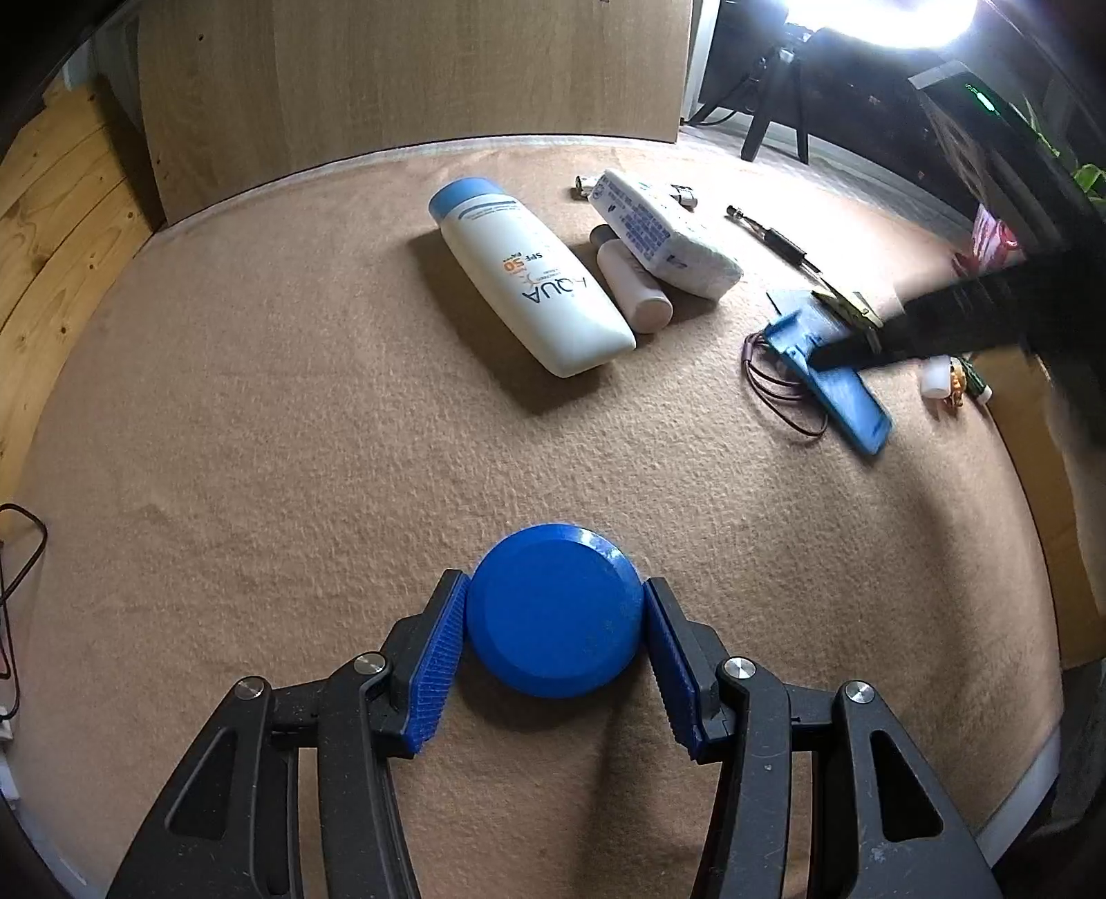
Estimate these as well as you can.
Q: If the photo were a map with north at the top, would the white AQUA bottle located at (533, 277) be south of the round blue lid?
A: no
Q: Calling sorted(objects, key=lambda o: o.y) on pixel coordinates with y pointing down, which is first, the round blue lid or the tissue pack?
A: the tissue pack
